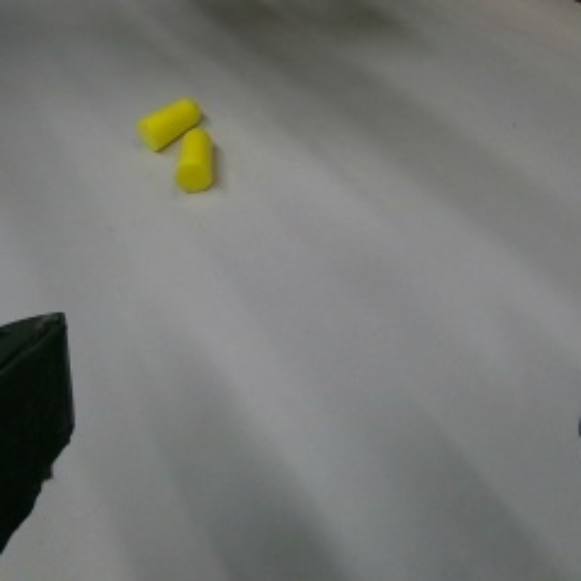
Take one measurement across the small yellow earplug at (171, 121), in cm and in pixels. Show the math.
Physical span ≈ 2.5 cm
Endpoints: (142, 139), (196, 107)
Span in the image = √((196 − 142)² + (139 − 107)²) = 63 px
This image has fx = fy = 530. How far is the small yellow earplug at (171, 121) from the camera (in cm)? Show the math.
Depth = focal length × physical span / span in the image = 530 × 2.5 / 63 = 21.0 cm
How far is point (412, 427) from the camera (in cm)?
12.9
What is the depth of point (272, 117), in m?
0.204
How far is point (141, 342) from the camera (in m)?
0.154
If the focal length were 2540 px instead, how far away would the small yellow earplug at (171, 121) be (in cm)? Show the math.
Depth = focal length × physical span / span in the image = 2540 × 2.5 / 63 = 100.8 cm
